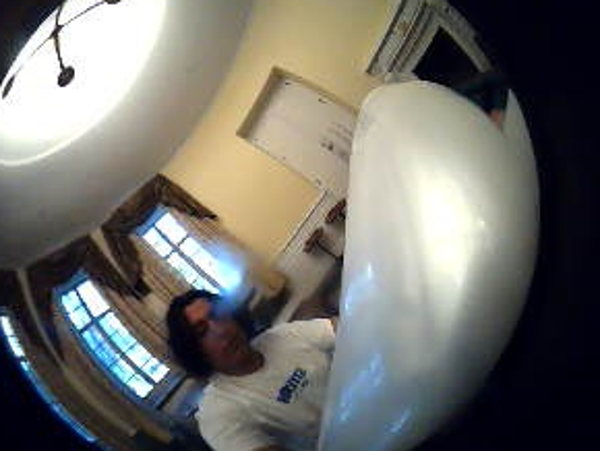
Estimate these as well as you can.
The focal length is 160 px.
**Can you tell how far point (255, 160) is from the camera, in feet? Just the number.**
8.2

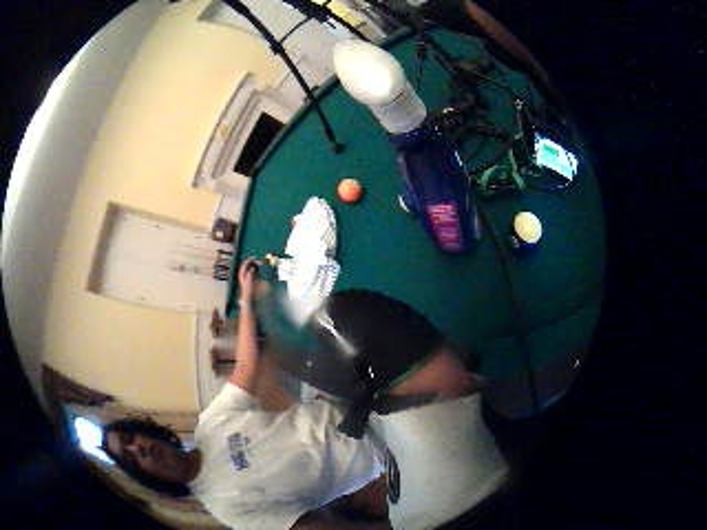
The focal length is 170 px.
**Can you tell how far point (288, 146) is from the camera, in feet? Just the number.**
3.1

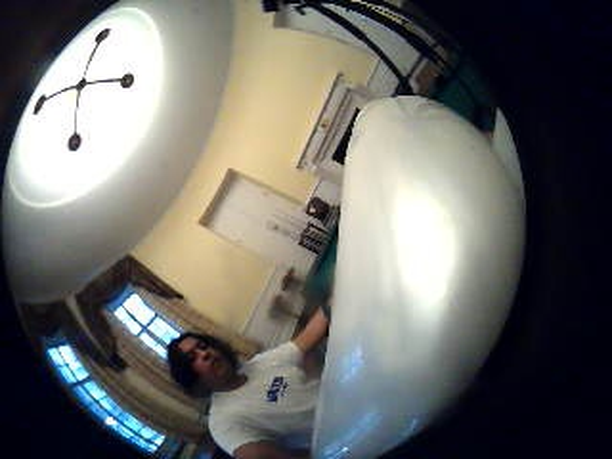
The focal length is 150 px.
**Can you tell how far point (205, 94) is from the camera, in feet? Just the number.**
8.0

